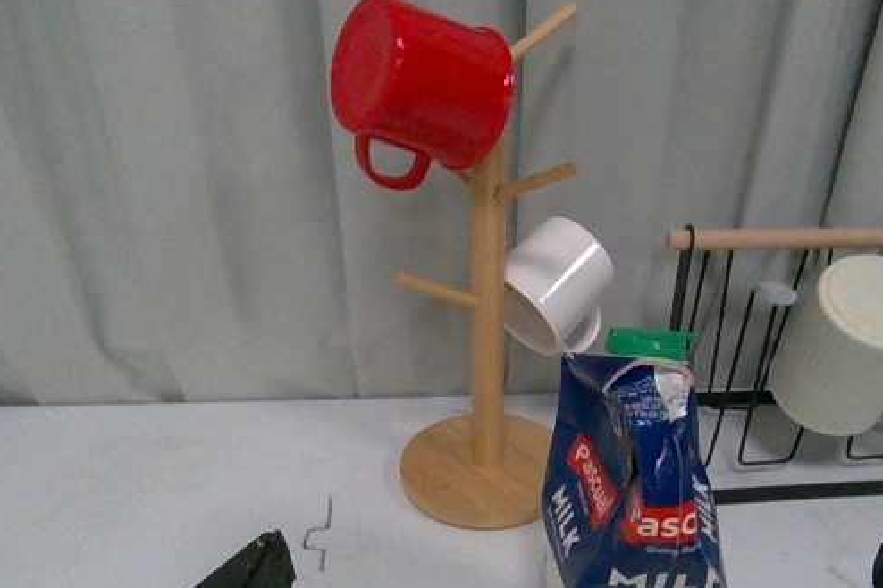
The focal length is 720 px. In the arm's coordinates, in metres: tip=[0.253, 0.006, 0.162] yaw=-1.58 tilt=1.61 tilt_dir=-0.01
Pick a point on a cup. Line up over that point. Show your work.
Cup: pixel (422, 83)
Where the gripper would land: below the image
Offset right in the image ≈ -0.047 m
Offset up in the image ≈ 0.283 m
Image right, in the arm's axes = (cos(yaw), sin(yaw)) = (cos(-1.58), sin(-1.58)) = (-0.009, -1.000)
Image up, in the arm's axes = (-sin(yaw), cos(yaw)) = (1.000, -0.009)
Move = offset right × image right + offset up × image up = -0.047 × (-0.009, -1.000) + 0.283 × (1.000, -0.009) = (0.283, 0.044) m
Goal = tip + move = (0.253, 0.006) + (0.283, 0.044) = (0.536, 0.050) m
Length of the move = √(0.283² + 0.044²) = 0.286 m
Lined up already (within 0.02 m)? 0.286 ≥ 0.02, so no
